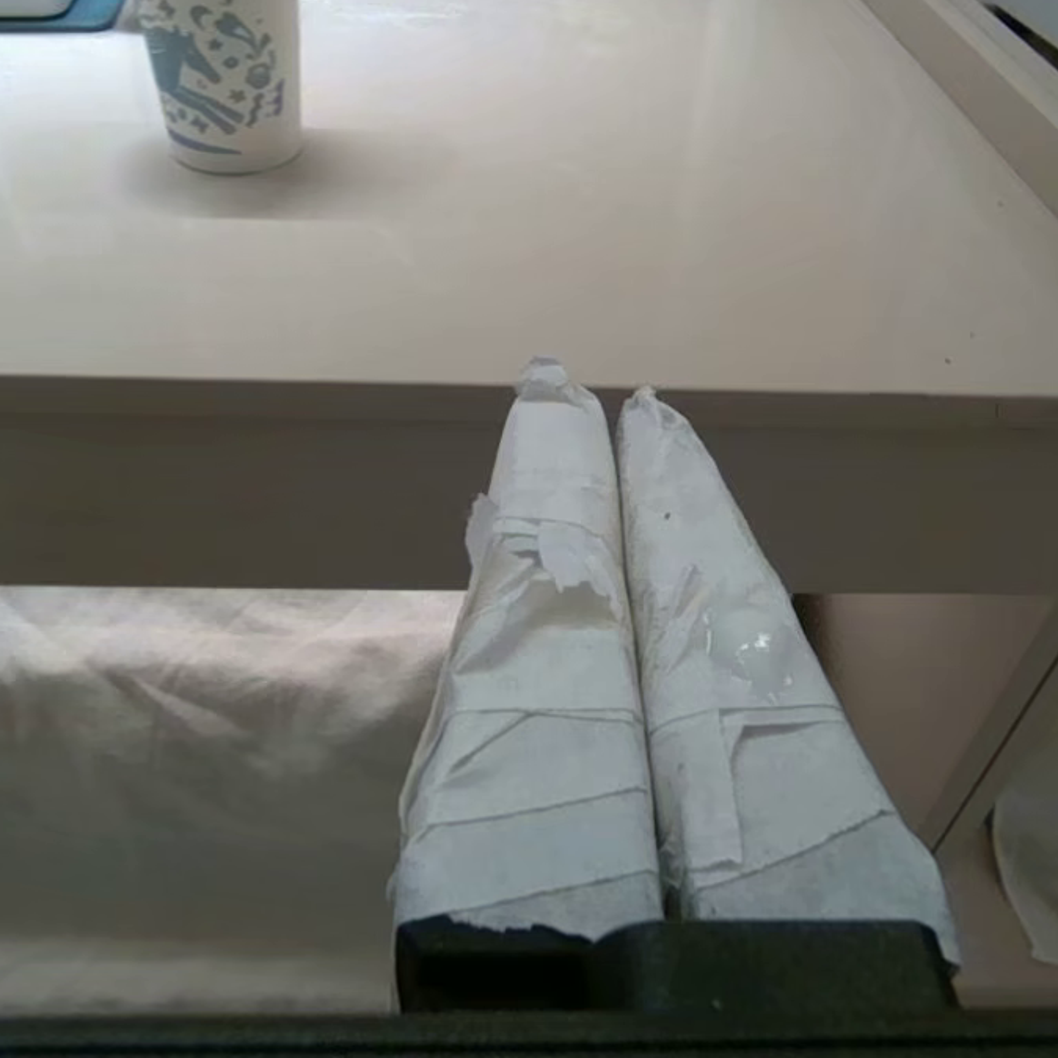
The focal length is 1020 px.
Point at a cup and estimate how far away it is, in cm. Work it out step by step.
Pixel: (242, 35)
Edges: (148, 51), (299, 47)
Span in pixels = sqrt((299 - 148)**2 + (51 - 47)**2) = 151 px
True span ~ 5.6 cm
Distance = focal length * true span / span in pixels = 1020 * 5.6 / 151 = 37.8 cm
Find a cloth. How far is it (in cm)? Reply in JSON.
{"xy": [25, 796], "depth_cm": 63.6}
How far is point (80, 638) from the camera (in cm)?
62.5
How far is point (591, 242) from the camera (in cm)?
38.1
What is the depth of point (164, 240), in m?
0.37
